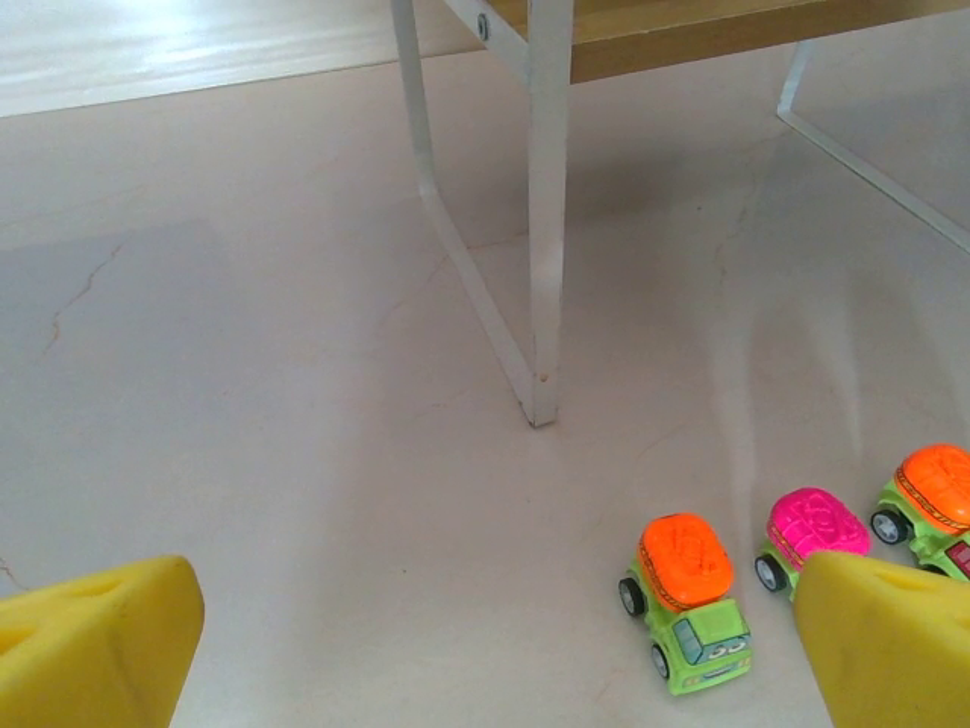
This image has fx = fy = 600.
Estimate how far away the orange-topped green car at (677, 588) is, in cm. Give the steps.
Actual size ≈ 5.5 cm
Edge pixels: (659, 520), (705, 688)
Size in the image = √((705 − 659)² + (688 − 520)²) = 174 px
Distance = focal length × actual size / size in the image = 600 × 5.5 / 174 = 19.0 cm
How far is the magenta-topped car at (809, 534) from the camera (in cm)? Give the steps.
Actual size ≈ 3.8 cm
Edge pixels: (755, 567), (847, 511)
Size in the image = √((847 − 755)² + (567 − 511)²) = 108 px
Distance = focal length × actual size / size in the image = 600 × 3.8 / 108 = 21.1 cm
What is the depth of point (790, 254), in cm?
34.6
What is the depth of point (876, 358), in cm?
29.1
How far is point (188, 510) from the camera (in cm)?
24.9
